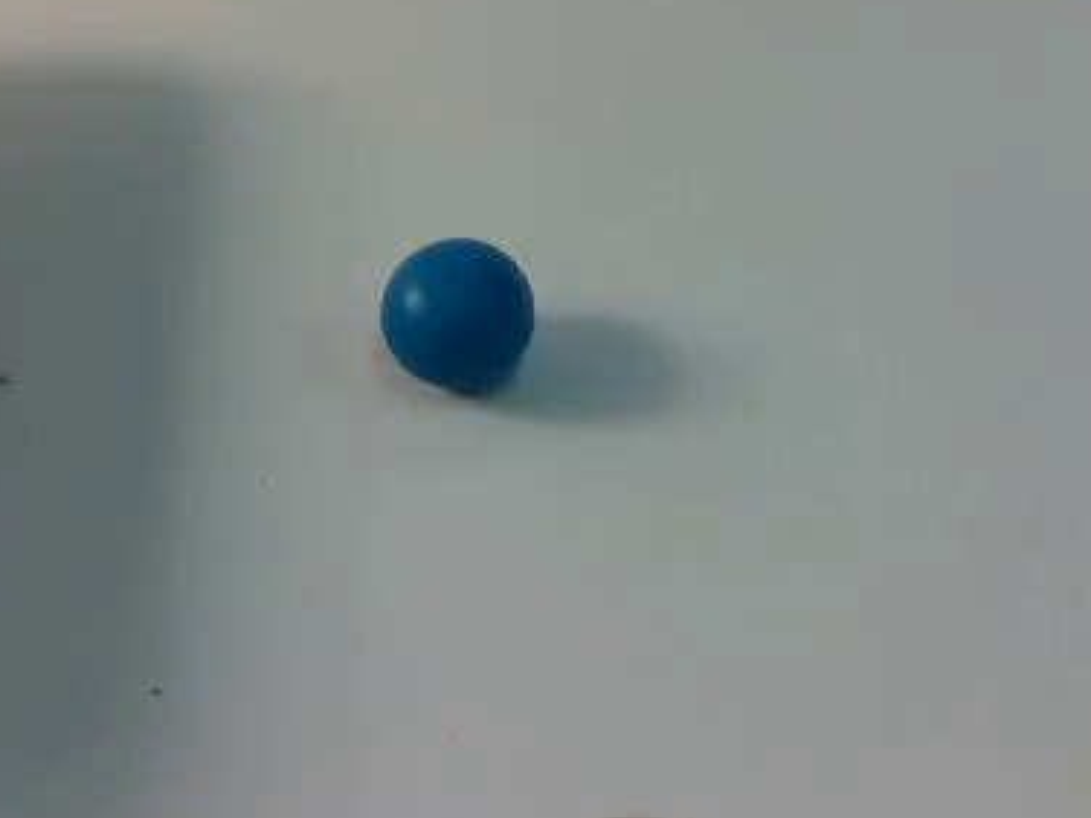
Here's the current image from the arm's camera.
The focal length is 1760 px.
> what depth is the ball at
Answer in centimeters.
49.0 centimeters
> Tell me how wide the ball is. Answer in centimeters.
4.4 centimeters
